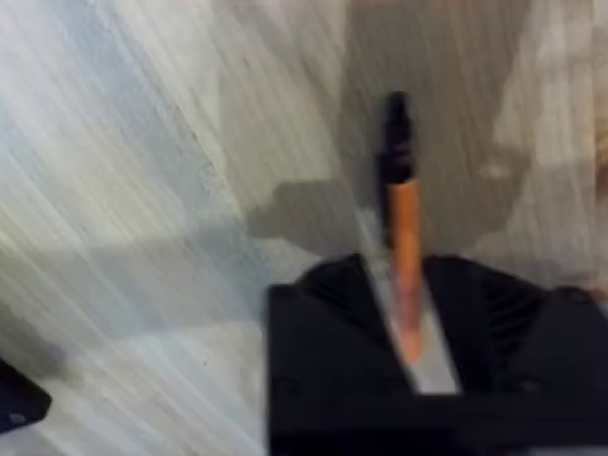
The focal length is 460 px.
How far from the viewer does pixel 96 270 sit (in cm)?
20.1

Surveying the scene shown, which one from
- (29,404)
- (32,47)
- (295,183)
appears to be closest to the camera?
(32,47)

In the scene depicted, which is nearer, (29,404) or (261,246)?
(261,246)

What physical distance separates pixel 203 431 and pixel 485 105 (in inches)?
9.48

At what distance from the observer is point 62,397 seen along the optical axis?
253mm

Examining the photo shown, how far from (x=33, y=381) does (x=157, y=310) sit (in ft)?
0.299

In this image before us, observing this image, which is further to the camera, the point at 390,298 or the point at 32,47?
the point at 390,298

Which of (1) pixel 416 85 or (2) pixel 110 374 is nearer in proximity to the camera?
(1) pixel 416 85

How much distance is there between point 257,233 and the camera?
195 millimetres

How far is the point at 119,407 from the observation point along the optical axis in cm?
26.2

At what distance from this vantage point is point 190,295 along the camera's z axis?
0.702ft

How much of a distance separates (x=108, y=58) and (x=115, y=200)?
0.056 metres

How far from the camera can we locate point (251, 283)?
0.212 metres

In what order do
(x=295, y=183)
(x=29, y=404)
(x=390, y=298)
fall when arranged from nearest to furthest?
(x=295, y=183)
(x=390, y=298)
(x=29, y=404)

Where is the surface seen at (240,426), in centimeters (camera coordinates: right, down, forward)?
(-3.9, 12.2, 28.1)

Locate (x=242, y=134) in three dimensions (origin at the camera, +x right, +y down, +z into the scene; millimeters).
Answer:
(-22, -34, 168)

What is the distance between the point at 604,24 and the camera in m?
0.154

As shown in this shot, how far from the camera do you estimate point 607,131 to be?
17.8cm

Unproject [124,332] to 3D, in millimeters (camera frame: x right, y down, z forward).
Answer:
(-89, 52, 226)

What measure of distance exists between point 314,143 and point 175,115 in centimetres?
5.1

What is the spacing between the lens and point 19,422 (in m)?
0.247

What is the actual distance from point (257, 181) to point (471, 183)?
85 millimetres

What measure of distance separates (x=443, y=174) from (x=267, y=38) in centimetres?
8.5
